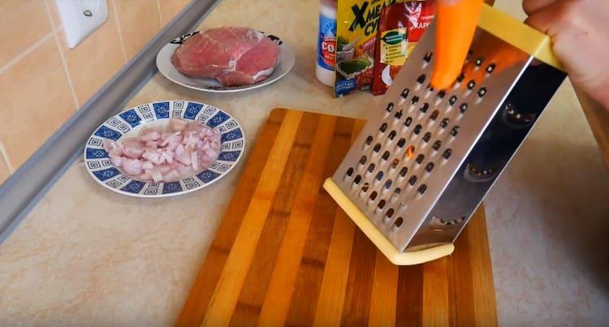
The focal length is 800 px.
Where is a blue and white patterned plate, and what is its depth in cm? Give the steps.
Pixel: (161, 118)
Endpoints: (85, 157), (244, 136)
Apparent size = sqrt((244 - 85)**2 + (157 - 136)**2) = 160 px
True size ~ 18.4 cm
Depth = focal length * true size / apparent size = 800 * 18.4 / 160 = 92.0 cm
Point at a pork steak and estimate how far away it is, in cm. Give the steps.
Pixel: (227, 56)
Endpoints: (171, 56), (278, 56)
Apparent size = 278 - 171 = 107 px
True size ~ 13.8 cm
Depth = focal length * true size / apparent size = 800 * 13.8 / 107 = 103.2 cm
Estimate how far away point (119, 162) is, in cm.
87.8
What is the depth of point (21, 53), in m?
0.824
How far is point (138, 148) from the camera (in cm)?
89.0
